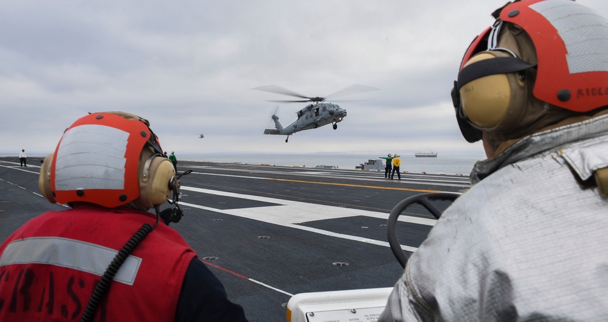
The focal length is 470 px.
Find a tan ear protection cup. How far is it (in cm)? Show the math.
Pixel: (493, 97)
Endpoints: (487, 51), (497, 131)
Size in the image = √((497 - 487)² + (131 - 51)²) = 81 px
True size ≈ 11.5 cm
Distance = focal length · true size / size in the image = 470 · 11.5 / 81 = 66.7 cm
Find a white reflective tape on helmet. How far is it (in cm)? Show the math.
Pixel: (91, 158)
Endpoints: (55, 176), (128, 137)
Size in the image = √((128 - 55)² + (176 - 137)²) = 83 px
True size ≈ 15.5 cm
Distance = focal length · true size / size in the image = 470 · 15.5 / 83 = 87.8 cm
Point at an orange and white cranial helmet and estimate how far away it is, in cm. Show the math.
Pixel: (108, 163)
Endpoints: (41, 167), (170, 162)
Size in the image = √((170 - 41)² + (167 - 162)²) = 129 px
True size ≈ 24.3 cm
Distance = focal length · true size / size in the image = 470 · 24.3 / 129 = 88.5 cm
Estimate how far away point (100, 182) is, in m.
0.855
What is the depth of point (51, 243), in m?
0.800
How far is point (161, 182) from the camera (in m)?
0.903
